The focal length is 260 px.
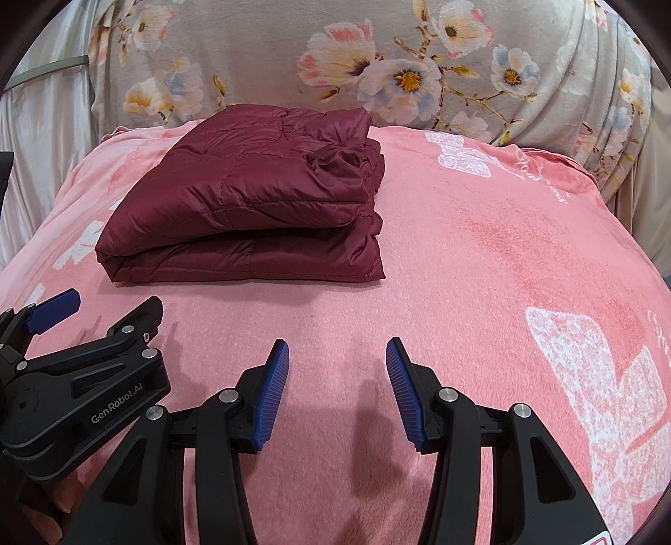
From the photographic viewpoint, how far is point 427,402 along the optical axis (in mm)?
75

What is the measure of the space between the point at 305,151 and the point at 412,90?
516 millimetres

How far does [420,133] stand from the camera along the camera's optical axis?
0.562 meters

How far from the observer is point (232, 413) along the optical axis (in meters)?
0.069

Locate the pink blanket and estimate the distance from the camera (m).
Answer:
(482, 252), 0.229 m

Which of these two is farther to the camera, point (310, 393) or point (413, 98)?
point (413, 98)

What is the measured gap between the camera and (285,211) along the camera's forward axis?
147 mm

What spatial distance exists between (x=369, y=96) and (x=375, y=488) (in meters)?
0.701

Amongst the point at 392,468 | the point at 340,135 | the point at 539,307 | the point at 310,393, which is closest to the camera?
the point at 392,468

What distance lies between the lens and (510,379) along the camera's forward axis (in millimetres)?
132

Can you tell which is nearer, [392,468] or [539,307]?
[392,468]

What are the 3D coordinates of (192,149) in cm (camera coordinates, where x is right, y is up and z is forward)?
(-16.1, 14.7, 23.0)

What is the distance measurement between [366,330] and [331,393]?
0.157 feet

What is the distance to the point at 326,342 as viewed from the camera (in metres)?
0.157

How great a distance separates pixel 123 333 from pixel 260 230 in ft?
0.406

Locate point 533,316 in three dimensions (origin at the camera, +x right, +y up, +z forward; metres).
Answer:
(0.159, -0.028, 0.166)

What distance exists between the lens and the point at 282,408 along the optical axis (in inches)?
4.94

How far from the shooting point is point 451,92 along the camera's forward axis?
49.7cm
